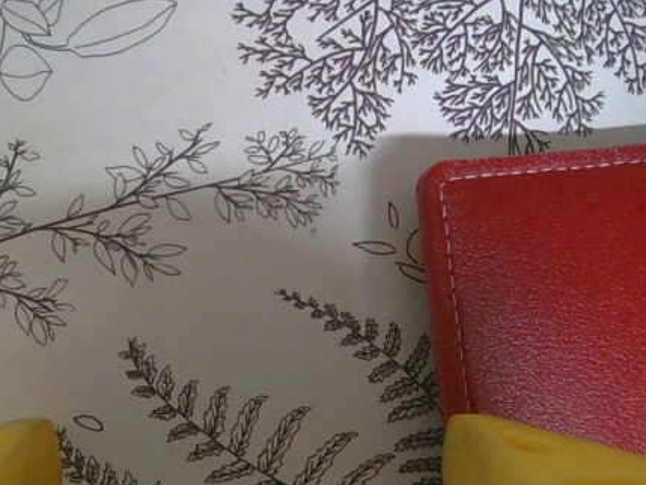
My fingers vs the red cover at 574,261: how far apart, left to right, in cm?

right by 5.6 centimeters

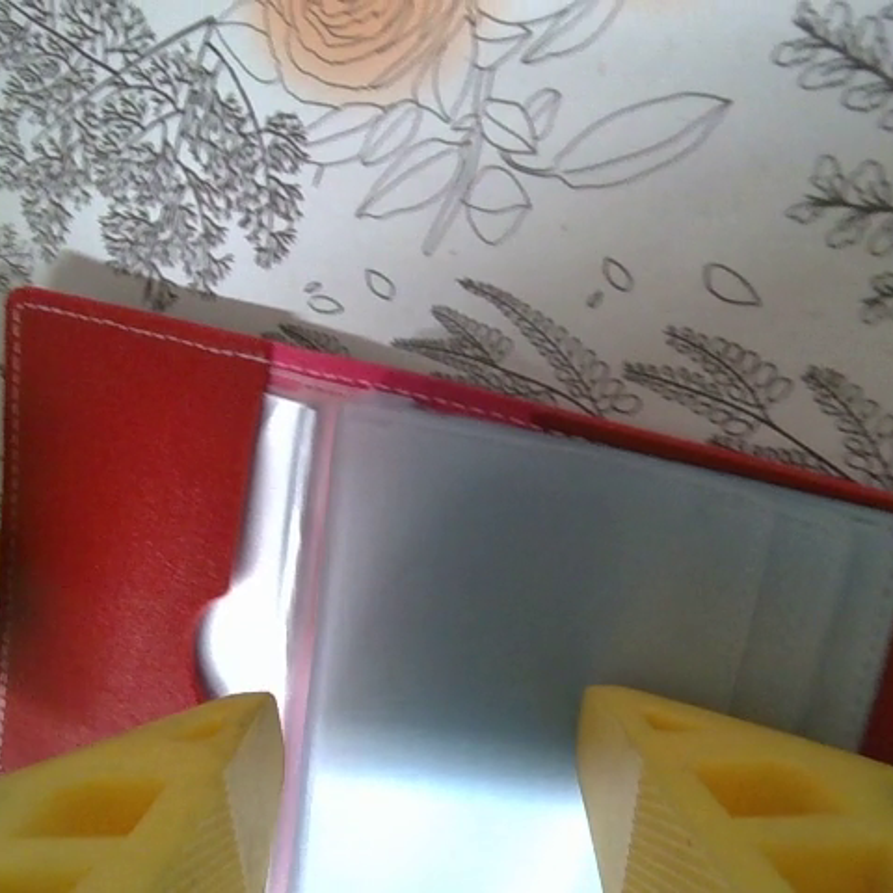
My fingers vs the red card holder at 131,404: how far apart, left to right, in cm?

left by 5.1 centimeters

